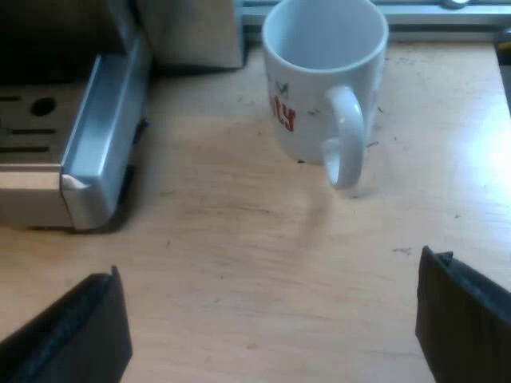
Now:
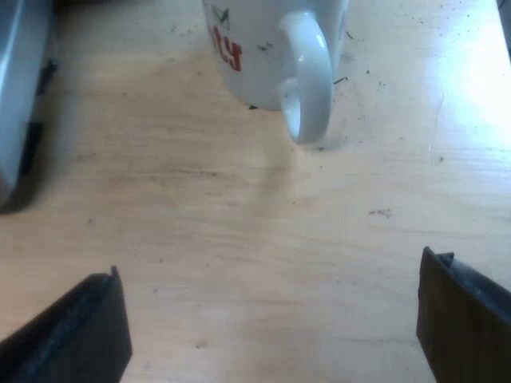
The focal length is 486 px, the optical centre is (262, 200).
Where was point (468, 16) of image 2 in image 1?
[479, 98]
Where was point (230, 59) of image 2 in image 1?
[285, 121]
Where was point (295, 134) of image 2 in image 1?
[334, 182]
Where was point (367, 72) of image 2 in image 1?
[395, 138]
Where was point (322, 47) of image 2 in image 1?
[358, 113]
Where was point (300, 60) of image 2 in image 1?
[341, 121]
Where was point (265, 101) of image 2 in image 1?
[311, 156]
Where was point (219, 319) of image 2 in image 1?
[266, 326]
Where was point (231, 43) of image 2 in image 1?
[288, 109]
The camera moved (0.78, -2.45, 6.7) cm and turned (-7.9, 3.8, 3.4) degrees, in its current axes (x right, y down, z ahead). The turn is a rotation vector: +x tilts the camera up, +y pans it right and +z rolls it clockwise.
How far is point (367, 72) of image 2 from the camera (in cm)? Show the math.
In image 1: (395, 138)
Lens distortion: small
With the camera's turn undone = (395, 138) rotated by (7.9, -3.8, -3.4) degrees = (358, 63)
Shift in x = 358 - 367 = -9 px, too small to triangulate
Depth ≈ 31.7 cm
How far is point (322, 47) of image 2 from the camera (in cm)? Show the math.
In image 1: (358, 113)
Lens distortion: small
With the camera's turn undone = (358, 113) rotated by (7.9, -3.8, -3.4) degrees = (320, 38)
Shift in y = 38 - 47 = -9 px, too small to triangulate
Depth ≈ 22.3 cm
